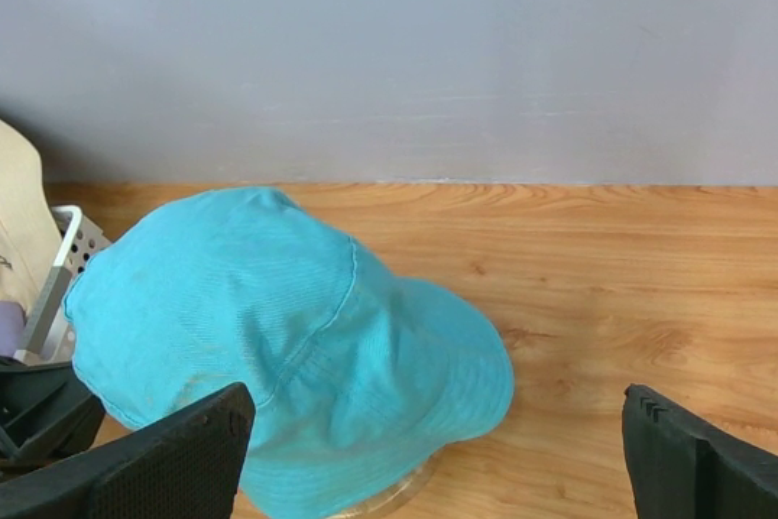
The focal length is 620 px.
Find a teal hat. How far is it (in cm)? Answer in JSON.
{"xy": [236, 294], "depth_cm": 27.8}
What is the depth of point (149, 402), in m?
0.283
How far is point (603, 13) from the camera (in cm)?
38.1
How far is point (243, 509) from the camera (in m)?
0.479
